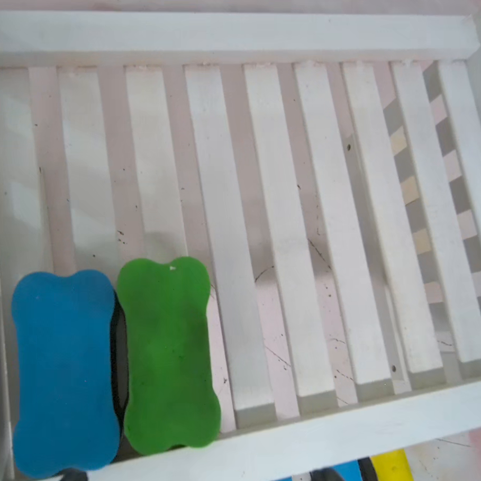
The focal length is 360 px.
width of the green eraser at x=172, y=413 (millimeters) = 32
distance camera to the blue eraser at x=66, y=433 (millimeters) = 131
